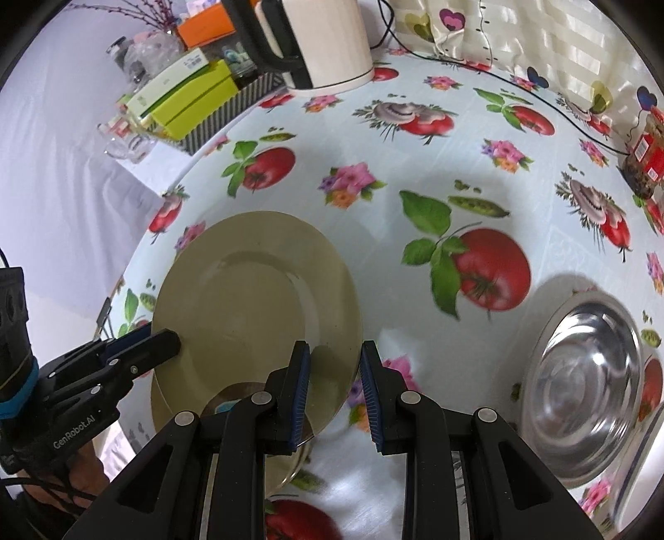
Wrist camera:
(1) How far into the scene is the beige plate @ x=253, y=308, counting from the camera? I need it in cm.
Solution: Roughly 14.8 centimeters.
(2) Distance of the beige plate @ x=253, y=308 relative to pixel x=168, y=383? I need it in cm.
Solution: Roughly 8.4 centimeters.
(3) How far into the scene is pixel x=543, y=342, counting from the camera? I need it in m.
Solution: Roughly 0.102 meters.
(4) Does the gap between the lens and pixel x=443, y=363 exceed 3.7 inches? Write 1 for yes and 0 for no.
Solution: 1
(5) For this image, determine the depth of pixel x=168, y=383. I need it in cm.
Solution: Roughly 13.8 centimeters.
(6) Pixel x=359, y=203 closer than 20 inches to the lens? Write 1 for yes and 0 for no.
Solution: 1
